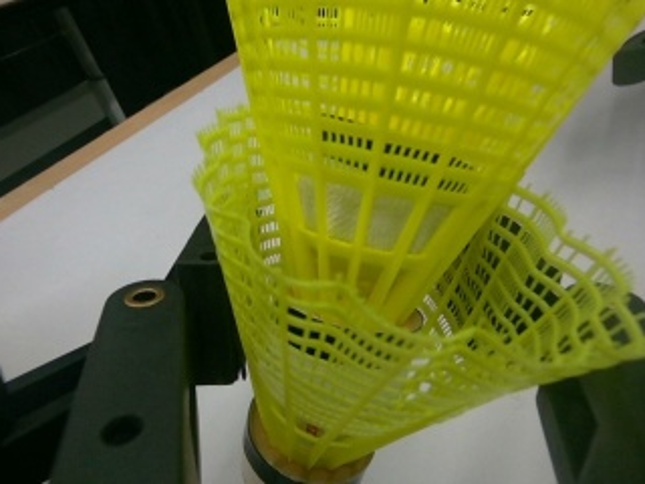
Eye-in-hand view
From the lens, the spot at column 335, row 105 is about 59 mm away.
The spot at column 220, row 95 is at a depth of 472 mm.
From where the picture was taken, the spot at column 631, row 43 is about 196 mm away.
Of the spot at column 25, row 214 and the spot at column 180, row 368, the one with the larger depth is the spot at column 25, row 214.
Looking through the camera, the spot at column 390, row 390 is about 69 mm away.
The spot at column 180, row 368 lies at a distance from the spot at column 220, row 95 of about 455 mm.
